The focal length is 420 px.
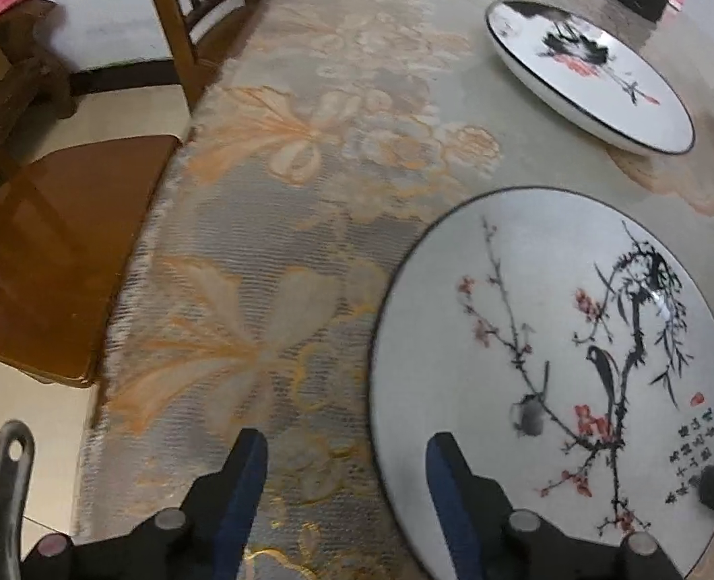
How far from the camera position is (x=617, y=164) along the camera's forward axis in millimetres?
228

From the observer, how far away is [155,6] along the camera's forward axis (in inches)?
23.42

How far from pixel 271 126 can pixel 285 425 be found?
15.4cm

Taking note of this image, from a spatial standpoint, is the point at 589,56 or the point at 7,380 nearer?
the point at 589,56

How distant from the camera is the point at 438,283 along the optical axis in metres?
0.147

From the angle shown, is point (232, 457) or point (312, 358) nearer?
point (232, 457)

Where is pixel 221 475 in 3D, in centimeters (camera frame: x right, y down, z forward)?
(-3.2, 4.4, 8.7)

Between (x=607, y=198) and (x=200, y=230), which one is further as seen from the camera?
(x=607, y=198)

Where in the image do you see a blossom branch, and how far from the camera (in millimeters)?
[593, 423], 142 millimeters

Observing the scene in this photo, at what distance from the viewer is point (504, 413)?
0.463 feet

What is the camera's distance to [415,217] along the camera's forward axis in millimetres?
188

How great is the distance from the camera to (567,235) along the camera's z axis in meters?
0.168

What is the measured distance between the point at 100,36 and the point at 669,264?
1657 millimetres

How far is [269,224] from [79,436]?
94.9cm

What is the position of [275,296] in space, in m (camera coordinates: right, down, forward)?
(-0.033, 0.003, 0.165)

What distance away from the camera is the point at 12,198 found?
1.821 feet

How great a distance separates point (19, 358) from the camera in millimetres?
440

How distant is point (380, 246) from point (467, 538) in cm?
12.9
